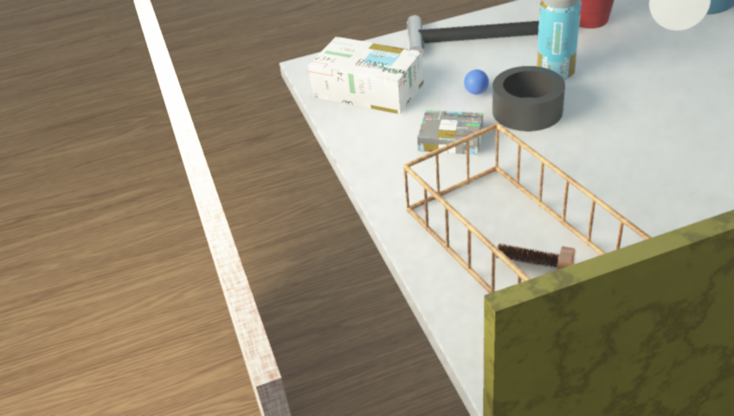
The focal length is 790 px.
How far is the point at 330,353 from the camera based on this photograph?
1681mm

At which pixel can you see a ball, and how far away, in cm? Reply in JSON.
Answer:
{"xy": [476, 81], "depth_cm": 123.5}

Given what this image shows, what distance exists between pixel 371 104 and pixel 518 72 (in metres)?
0.232

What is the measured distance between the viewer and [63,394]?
1.662 meters

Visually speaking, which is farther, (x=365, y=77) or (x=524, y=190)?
(x=365, y=77)

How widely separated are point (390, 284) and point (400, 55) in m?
0.697

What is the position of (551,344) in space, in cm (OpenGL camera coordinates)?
(16.2, -12.0, -69.6)

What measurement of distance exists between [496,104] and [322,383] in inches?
28.87

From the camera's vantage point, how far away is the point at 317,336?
1.719 metres

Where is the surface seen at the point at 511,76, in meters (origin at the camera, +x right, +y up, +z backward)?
(0.221, 0.201, -1.212)

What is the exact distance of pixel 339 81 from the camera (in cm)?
125.2

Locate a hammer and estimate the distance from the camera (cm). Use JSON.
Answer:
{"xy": [465, 32], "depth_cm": 137.6}

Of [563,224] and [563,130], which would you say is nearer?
[563,224]

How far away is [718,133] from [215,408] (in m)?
1.066

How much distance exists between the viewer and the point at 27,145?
2386mm

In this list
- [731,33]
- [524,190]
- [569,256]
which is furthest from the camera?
[731,33]

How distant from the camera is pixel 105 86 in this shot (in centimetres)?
260.8

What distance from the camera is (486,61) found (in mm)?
1337

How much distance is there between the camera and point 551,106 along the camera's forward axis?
1155mm

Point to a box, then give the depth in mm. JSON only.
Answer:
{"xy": [367, 74], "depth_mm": 1222}
